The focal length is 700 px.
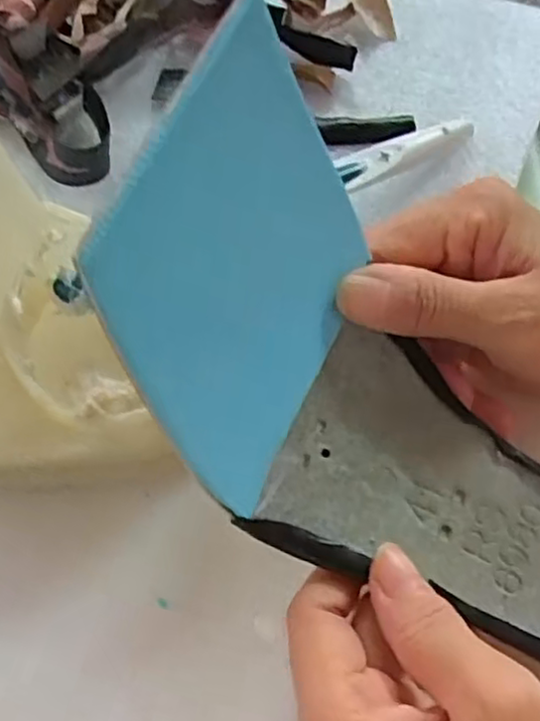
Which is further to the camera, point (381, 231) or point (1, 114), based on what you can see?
point (1, 114)

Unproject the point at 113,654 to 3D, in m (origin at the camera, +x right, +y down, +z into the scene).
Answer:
(-0.052, 0.100, 0.231)

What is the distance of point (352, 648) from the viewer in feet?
0.596

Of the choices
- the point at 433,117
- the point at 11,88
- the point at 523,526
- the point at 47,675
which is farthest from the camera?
the point at 11,88

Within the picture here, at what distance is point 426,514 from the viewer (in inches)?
8.06

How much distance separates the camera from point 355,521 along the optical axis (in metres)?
0.202

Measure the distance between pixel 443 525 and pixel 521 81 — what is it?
0.220m

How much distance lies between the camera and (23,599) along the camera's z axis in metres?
0.244

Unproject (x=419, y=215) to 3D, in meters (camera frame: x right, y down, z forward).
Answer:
(0.046, -0.044, 0.216)

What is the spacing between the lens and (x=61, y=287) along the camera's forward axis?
0.758 feet

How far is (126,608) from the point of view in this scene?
0.237 metres

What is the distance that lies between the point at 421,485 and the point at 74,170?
0.666 feet

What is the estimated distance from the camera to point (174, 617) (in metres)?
0.233

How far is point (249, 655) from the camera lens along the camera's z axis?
0.738ft

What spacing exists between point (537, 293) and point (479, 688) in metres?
0.112

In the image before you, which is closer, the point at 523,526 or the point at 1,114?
the point at 523,526

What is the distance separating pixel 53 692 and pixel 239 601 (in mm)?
67

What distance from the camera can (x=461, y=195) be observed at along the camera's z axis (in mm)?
214

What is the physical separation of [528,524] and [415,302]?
78 millimetres

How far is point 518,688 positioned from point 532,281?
114 mm

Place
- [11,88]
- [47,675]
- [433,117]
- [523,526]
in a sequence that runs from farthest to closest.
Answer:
[11,88] > [433,117] > [47,675] > [523,526]

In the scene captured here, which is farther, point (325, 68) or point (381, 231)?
point (325, 68)

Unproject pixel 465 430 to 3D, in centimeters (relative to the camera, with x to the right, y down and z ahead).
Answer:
(6.1, 2.2, 21.1)
